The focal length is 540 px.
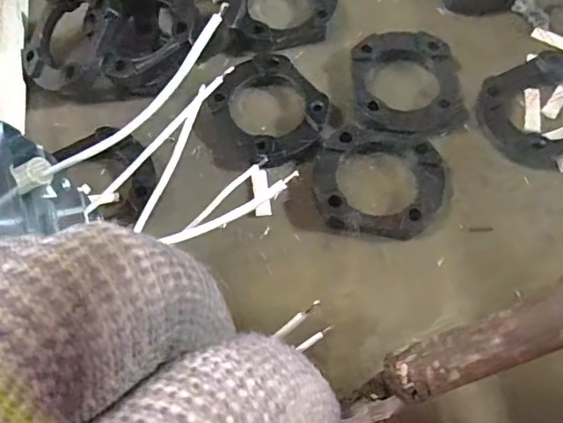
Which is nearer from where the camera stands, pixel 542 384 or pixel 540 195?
pixel 542 384

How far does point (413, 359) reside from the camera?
120 millimetres

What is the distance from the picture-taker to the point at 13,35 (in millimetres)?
269

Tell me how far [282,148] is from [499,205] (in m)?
0.101

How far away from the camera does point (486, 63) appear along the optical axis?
0.937 ft

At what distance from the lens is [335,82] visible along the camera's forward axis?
278 mm

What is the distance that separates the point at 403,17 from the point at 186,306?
254 millimetres

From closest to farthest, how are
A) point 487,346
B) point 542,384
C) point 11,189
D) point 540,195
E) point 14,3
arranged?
1. point 487,346
2. point 11,189
3. point 542,384
4. point 540,195
5. point 14,3

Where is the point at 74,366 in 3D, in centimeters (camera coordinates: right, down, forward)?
(-2.4, 1.8, 6.1)

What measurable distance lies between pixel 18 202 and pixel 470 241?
7.18 inches

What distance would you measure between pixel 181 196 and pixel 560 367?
17.6cm

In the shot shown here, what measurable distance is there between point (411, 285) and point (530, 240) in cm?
5.7

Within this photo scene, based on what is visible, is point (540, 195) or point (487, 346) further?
point (540, 195)

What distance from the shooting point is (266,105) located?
273 millimetres

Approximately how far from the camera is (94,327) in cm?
6.3

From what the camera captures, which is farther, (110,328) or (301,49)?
(301,49)

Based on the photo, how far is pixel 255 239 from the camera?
24.3cm

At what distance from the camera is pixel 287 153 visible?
251mm

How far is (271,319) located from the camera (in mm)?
227

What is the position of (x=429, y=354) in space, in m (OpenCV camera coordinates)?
(0.032, 0.031, 0.118)

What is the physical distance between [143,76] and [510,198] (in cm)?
18.1

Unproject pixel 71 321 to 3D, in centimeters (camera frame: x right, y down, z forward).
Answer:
(-2.4, 1.3, 6.2)

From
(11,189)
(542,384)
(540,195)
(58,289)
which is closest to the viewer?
(58,289)
